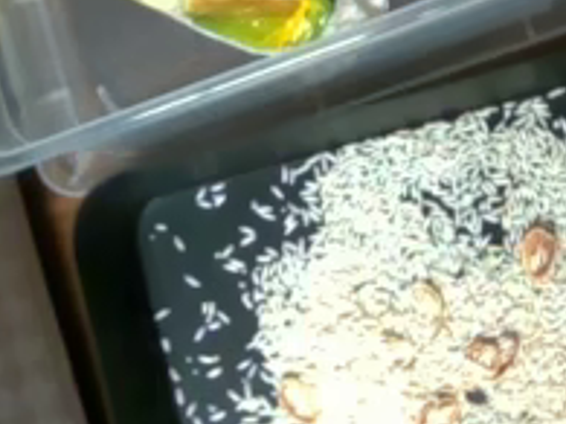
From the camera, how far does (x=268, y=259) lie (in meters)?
0.378

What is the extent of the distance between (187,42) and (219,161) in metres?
0.051

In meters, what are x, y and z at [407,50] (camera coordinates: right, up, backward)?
(0.047, 0.061, -0.351)

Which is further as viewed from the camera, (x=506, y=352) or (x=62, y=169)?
(x=62, y=169)

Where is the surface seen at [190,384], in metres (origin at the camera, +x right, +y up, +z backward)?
(-0.038, -0.068, -0.387)

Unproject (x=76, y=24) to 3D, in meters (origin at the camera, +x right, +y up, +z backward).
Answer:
(-0.088, 0.080, -0.392)

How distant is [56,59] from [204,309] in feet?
0.403

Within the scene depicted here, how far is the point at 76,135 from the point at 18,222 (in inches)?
4.35

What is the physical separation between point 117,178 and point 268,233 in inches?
2.62

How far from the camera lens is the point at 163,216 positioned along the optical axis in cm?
38.7

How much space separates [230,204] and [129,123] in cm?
8.3

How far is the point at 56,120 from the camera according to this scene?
0.391m

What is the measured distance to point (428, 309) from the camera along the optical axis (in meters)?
0.363

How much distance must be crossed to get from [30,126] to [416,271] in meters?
0.162

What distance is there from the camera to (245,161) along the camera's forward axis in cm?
37.8

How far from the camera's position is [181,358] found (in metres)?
0.387

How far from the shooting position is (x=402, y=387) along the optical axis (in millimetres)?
367

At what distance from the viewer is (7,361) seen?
0.405 metres

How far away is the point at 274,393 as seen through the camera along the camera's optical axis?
0.378 metres

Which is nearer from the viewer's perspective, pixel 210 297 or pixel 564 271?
pixel 564 271
